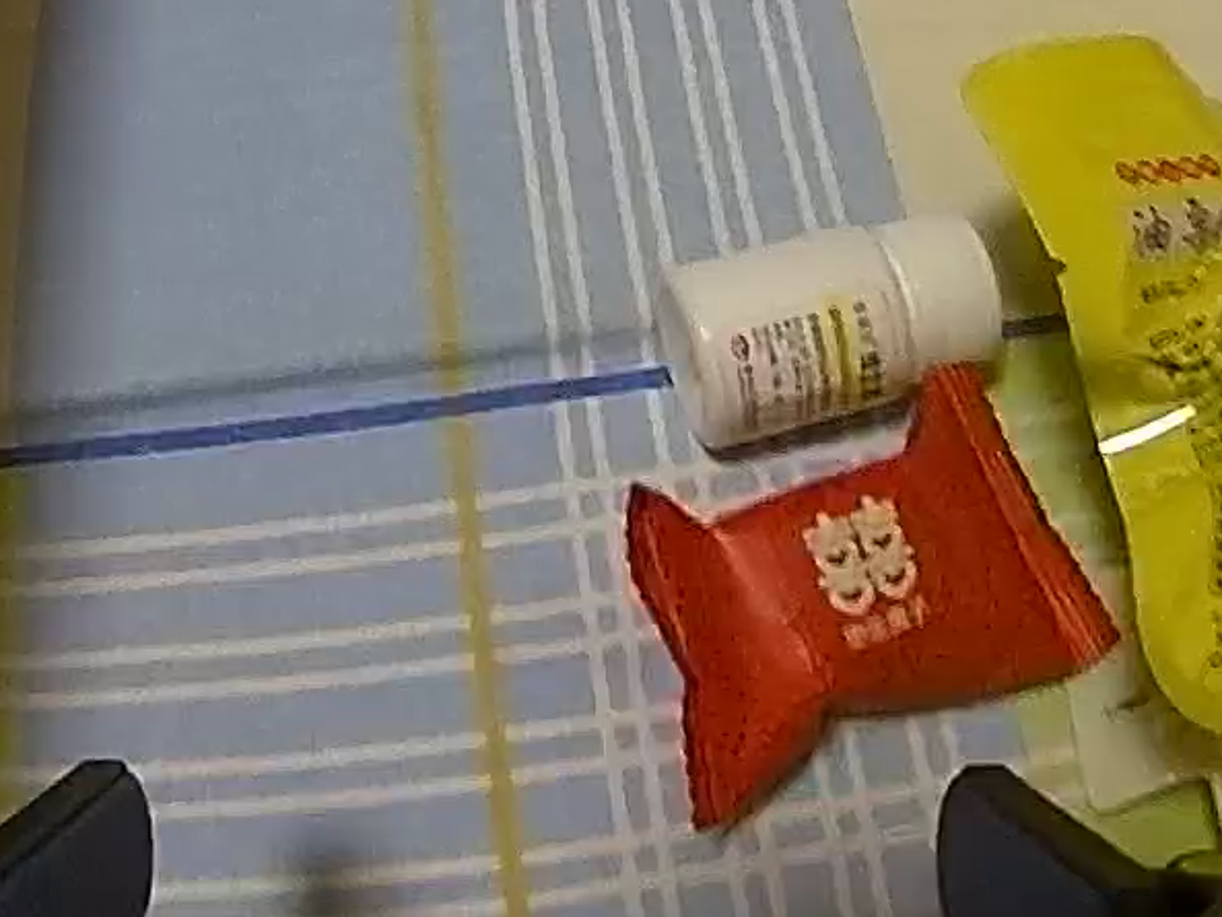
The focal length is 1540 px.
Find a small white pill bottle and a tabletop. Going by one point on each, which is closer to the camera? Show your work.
Small white pill bottle: pixel (829, 336), depth ≈ 21.2 cm
Tabletop: pixel (283, 141), depth ≈ 25.0 cm
Depths: 21.2 < 25.0
Closer to the camera: small white pill bottle
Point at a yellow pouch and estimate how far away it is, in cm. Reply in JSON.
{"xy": [1210, 388], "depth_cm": 18.8}
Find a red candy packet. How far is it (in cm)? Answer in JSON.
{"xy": [860, 615], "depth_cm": 19.5}
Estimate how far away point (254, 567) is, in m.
0.222
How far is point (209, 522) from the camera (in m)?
0.225
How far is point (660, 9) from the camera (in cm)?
26.0
